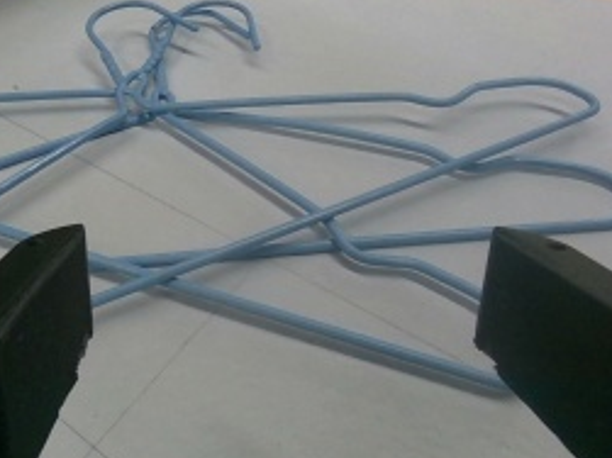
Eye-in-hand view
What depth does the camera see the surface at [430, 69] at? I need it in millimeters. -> 306 millimeters
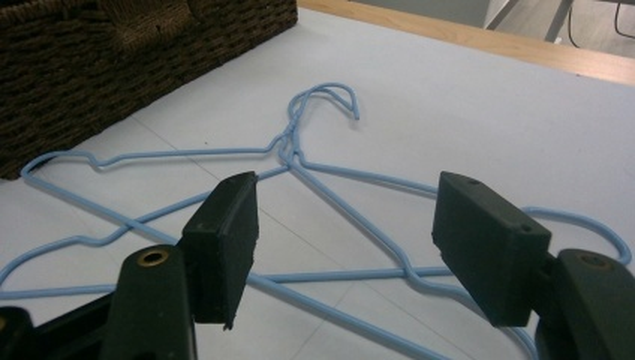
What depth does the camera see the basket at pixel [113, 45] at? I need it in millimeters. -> 290 millimeters
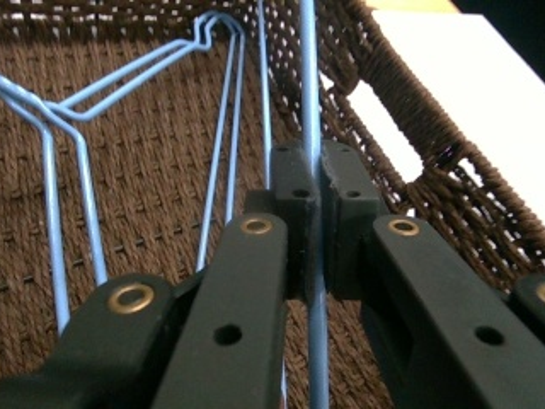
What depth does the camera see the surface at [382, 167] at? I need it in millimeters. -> 246 millimeters
